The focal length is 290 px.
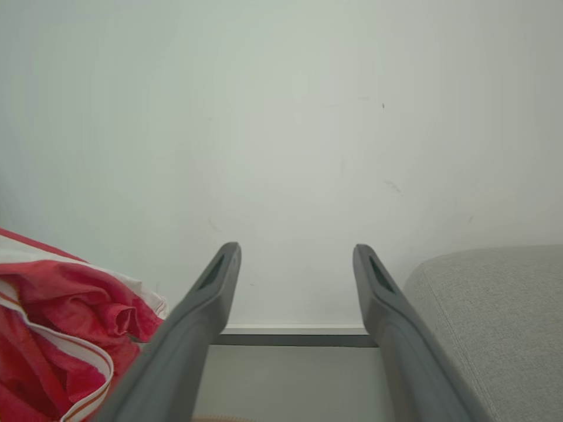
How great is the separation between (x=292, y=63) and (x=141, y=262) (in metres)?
0.627

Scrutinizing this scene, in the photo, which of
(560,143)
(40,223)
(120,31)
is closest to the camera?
(560,143)

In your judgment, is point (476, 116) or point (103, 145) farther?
point (103, 145)

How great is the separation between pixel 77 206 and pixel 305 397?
0.749 m

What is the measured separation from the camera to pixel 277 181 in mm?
645

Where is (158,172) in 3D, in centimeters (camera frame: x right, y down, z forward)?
(-29.1, -8.9, 69.5)

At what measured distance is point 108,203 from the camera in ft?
2.457

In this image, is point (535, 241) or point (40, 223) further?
point (40, 223)

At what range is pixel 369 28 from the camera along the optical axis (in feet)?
1.716

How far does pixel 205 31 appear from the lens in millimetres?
582

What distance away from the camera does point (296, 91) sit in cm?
58.1

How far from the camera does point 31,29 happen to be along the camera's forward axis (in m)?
0.648

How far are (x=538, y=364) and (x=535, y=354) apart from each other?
0.012 m

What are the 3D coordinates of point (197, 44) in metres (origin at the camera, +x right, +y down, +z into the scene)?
(-0.167, -0.329, 0.593)

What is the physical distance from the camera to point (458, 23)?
49.0 cm

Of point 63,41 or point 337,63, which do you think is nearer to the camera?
point 337,63

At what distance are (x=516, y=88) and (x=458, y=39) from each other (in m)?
0.140

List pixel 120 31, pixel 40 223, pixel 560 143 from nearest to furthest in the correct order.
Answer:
pixel 560 143
pixel 120 31
pixel 40 223

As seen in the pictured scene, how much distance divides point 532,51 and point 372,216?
16.10 inches

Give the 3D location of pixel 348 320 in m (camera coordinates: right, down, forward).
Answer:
(0.173, 0.289, 0.719)

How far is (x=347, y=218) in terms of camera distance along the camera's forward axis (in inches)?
25.09

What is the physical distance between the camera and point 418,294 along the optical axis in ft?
1.417

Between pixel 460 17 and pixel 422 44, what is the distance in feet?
0.237
